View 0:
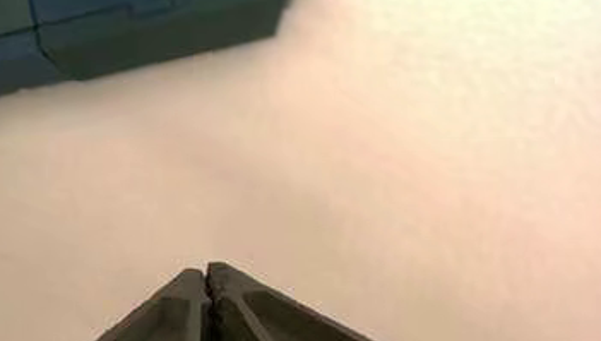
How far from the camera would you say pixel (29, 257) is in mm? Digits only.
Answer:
351
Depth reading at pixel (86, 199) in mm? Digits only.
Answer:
355
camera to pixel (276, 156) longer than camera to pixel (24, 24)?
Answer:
Yep.
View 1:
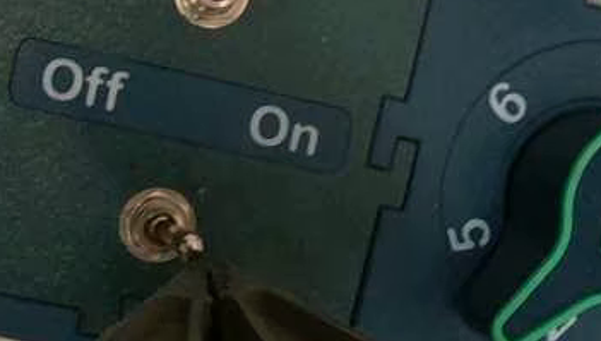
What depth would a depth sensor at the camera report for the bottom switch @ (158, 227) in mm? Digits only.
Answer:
161
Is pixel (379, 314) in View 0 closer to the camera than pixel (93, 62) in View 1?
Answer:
Nope.
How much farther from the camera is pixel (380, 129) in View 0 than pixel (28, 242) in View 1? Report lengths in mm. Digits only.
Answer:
220
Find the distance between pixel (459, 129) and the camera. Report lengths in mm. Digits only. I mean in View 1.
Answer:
179
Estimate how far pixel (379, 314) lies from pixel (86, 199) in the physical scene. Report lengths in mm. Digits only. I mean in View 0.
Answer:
156
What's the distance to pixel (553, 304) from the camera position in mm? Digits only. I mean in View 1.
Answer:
166
